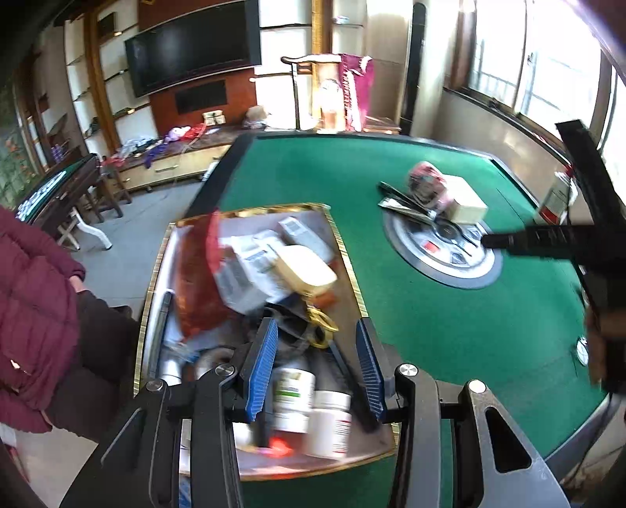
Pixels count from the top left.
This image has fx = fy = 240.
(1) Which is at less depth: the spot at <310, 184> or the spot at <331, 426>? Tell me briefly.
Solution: The closer one is the spot at <331, 426>.
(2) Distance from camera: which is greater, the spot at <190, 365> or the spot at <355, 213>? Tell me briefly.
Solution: The spot at <355, 213> is deeper.
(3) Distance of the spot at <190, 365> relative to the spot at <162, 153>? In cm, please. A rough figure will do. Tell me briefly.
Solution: About 211 cm.
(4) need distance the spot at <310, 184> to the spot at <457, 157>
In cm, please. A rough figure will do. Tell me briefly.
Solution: Roughly 48 cm in a straight line.
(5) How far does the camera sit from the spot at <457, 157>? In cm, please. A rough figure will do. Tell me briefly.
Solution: Looks like 58 cm.
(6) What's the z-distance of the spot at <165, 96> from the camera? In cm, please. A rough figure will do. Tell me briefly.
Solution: Its depth is about 148 cm.
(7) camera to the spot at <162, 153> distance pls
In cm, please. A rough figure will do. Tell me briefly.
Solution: Approximately 160 cm.
